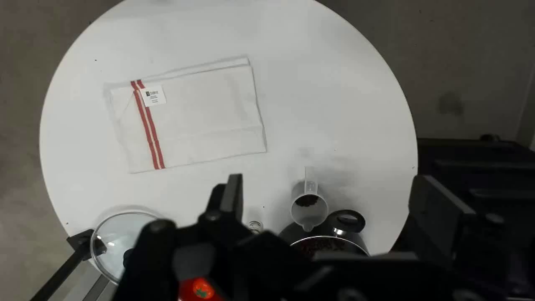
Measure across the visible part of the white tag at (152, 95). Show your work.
True span ~ 4.9 cm
Endpoints: (142, 98), (163, 93)
Span in pixels = sqrt((163 - 142)**2 + (98 - 93)**2) = 22 px
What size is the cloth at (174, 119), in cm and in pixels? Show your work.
True span ~ 33.1 cm
Endpoints: (115, 131), (256, 103)
Span in pixels = sqrt((256 - 115)**2 + (131 - 103)**2) = 144 px
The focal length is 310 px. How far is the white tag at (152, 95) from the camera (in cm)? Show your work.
Distance from the camera = focal length * true span / span in pixels = 310 * 4.9 / 22 = 69.0 cm
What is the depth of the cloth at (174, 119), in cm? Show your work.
Distance from the camera = focal length * true span / span in pixels = 310 * 33.1 / 144 = 71.3 cm
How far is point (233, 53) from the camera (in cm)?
63.8
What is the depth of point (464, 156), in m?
1.24
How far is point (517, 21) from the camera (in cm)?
131.2
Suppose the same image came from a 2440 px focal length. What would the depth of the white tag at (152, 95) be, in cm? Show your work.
Distance from the camera = focal length * true span / span in pixels = 2440 * 4.9 / 22 = 543.5 cm
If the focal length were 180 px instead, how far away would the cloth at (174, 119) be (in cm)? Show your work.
Distance from the camera = focal length * true span / span in pixels = 180 * 33.1 / 144 = 41.4 cm
